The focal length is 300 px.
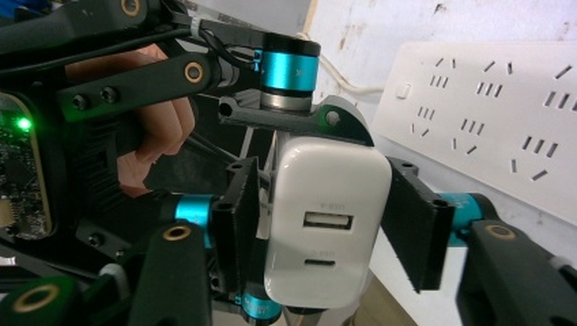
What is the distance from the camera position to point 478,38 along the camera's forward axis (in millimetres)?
233

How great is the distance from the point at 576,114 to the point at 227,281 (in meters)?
0.183

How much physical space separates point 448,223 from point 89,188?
0.334 ft

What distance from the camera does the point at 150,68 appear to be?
6.8cm

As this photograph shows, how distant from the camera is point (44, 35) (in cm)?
6.8

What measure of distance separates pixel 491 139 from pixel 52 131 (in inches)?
8.51

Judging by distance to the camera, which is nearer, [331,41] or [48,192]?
[48,192]

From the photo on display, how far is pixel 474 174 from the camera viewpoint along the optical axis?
190mm

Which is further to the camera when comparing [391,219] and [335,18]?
[335,18]

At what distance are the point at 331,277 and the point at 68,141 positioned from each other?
0.078m

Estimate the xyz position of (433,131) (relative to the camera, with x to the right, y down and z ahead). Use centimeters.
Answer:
(11.0, -2.4, 22.4)

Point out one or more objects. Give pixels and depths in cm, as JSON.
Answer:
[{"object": "white charger", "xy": [328, 220], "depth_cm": 6.5}]

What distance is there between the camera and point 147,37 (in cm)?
7.0

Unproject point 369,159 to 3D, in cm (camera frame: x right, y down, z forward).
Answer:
(1.7, -0.1, 6.1)

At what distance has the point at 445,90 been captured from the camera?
0.721 ft

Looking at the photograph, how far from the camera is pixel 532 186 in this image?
159mm

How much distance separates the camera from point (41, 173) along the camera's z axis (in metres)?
0.078

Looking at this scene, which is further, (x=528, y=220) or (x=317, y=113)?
(x=528, y=220)
